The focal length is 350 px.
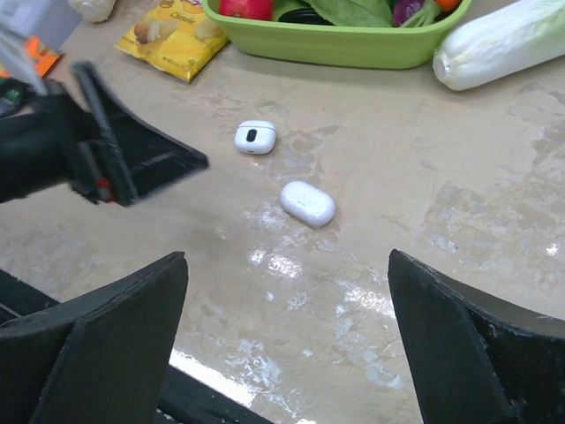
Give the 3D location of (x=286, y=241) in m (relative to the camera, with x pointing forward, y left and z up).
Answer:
(0.399, 0.003, -0.028)

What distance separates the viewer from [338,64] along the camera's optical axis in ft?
1.56

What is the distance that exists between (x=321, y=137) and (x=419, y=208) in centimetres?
15.2

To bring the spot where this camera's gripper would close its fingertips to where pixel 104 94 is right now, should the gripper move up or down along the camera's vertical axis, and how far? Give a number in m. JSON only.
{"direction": "up", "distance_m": 0.101}

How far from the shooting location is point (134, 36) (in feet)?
1.86

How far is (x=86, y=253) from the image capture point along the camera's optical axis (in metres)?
0.45

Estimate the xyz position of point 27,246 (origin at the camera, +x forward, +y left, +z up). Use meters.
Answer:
(0.476, 0.363, -0.040)

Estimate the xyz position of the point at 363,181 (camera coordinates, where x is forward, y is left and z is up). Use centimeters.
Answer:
(40.8, -8.7, 4.2)

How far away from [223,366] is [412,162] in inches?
12.12

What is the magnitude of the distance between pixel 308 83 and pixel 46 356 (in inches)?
18.81

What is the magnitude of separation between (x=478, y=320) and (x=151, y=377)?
96mm

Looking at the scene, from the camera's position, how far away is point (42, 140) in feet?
0.81

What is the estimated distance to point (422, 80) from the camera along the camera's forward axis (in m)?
0.45

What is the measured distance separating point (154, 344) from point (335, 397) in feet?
0.87

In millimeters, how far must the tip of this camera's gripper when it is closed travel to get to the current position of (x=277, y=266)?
243

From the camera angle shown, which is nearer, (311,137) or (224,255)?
(224,255)

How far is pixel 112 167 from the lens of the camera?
0.24 meters

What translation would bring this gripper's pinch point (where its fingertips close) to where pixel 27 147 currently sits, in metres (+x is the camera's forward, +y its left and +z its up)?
(0.090, 0.181, 0.067)

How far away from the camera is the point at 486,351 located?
75 millimetres

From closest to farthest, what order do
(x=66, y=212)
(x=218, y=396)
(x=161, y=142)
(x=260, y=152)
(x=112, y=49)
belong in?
(x=161, y=142) → (x=218, y=396) → (x=260, y=152) → (x=66, y=212) → (x=112, y=49)

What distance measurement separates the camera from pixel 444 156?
39.9 cm

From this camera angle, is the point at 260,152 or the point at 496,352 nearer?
the point at 496,352

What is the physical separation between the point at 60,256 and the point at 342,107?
1.386 feet

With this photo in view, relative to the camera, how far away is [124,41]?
1.870ft

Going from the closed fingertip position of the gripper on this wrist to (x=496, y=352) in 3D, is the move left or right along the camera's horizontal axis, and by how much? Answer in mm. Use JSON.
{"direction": "right", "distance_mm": 45}

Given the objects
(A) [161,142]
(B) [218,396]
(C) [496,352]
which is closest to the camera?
(C) [496,352]

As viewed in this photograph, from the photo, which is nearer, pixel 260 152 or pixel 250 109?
pixel 260 152
